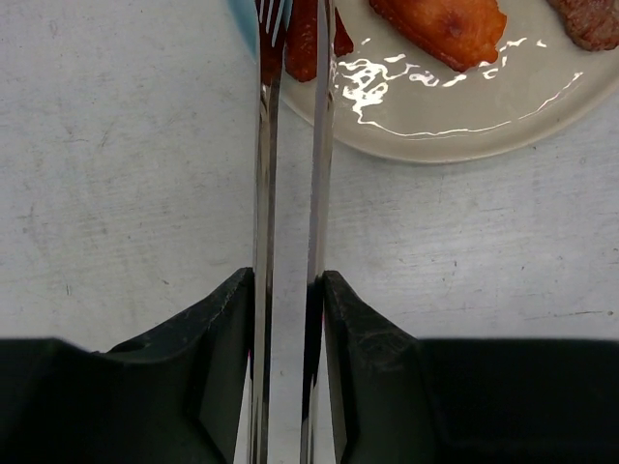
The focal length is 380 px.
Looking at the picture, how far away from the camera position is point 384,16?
16.5cm

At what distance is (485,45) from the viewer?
0.515 ft

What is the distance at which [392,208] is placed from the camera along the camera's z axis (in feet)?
0.666

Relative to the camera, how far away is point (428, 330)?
0.707ft

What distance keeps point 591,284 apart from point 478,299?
5.8 centimetres

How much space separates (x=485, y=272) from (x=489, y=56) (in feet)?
0.353

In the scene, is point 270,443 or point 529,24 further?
point 270,443

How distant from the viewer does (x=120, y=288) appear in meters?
0.235

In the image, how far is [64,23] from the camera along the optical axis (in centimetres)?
20.3

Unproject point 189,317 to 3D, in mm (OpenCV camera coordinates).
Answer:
(-28, 20, 95)

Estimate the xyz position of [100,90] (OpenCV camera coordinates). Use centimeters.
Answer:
(-11.2, -8.1, 20.8)

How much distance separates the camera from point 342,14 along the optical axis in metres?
0.178

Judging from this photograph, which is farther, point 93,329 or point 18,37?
point 93,329

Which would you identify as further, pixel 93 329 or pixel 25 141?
pixel 93 329

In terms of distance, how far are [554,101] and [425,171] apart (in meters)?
0.065

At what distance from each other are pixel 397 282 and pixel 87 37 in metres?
0.216

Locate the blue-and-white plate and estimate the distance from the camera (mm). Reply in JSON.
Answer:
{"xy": [464, 126], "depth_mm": 183}

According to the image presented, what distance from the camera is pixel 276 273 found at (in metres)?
0.220
